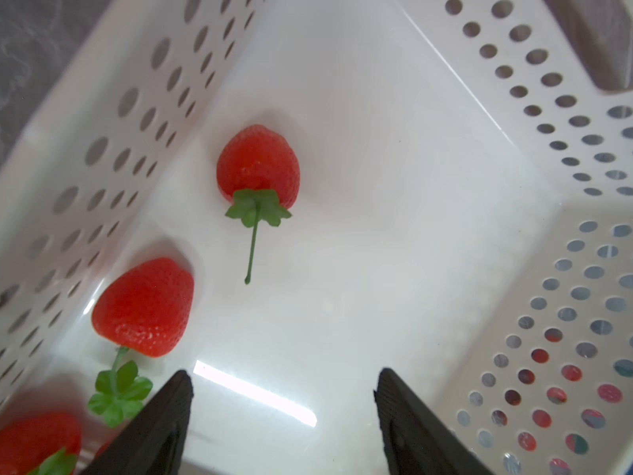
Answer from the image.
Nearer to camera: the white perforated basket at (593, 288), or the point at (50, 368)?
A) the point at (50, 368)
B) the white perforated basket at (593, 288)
A
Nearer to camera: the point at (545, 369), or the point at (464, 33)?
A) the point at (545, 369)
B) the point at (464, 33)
B
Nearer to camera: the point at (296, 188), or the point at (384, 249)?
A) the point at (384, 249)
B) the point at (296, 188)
B
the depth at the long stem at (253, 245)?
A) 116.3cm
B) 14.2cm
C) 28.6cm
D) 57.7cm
B
